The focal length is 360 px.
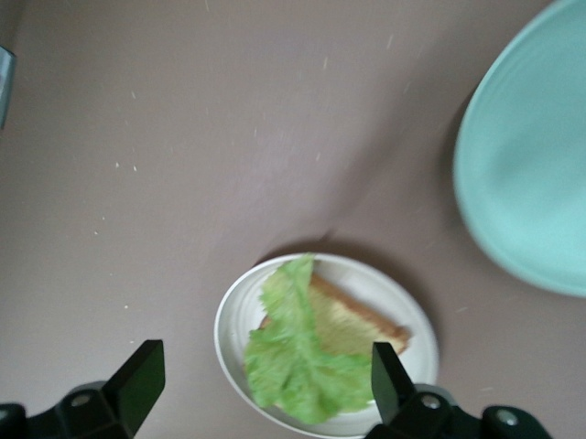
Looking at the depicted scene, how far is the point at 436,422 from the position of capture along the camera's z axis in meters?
0.095

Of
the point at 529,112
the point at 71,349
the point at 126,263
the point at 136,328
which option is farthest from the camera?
the point at 71,349

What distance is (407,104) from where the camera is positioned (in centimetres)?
25.4

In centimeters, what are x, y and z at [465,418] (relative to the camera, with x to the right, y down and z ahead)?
(5.0, 5.8, 10.3)

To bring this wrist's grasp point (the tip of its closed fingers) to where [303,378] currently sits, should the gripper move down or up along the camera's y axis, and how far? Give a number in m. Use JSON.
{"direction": "down", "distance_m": 0.081}

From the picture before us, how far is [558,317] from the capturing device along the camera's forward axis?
0.278 m

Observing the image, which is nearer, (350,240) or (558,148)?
(558,148)

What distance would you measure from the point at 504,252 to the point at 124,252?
0.345m

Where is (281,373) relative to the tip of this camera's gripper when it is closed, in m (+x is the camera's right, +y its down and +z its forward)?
(-0.001, 0.075, 0.149)

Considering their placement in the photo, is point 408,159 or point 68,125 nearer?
point 408,159

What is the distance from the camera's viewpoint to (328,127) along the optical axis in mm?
273

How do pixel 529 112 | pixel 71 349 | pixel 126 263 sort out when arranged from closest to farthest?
pixel 529 112 < pixel 126 263 < pixel 71 349

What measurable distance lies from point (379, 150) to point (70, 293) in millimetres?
375

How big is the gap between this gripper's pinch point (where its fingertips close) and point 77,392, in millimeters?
79

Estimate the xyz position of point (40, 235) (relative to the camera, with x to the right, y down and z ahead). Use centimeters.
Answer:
(-28.0, 1.6, 38.6)

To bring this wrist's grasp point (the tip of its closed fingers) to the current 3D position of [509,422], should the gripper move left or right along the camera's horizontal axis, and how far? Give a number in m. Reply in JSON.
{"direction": "right", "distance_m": 0.067}

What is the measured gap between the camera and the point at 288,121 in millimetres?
279

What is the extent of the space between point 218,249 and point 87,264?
0.163m

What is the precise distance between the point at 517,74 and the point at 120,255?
0.377 m

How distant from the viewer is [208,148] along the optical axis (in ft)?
0.995

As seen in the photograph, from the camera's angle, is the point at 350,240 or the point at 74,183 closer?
the point at 350,240

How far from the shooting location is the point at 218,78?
0.922 feet

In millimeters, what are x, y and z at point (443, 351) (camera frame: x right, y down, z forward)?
(132, 116, 312)

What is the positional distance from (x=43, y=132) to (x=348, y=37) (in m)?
0.299

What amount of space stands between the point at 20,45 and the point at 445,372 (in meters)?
0.482

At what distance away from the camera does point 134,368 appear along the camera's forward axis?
4.90 inches

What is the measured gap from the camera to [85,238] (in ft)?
1.218
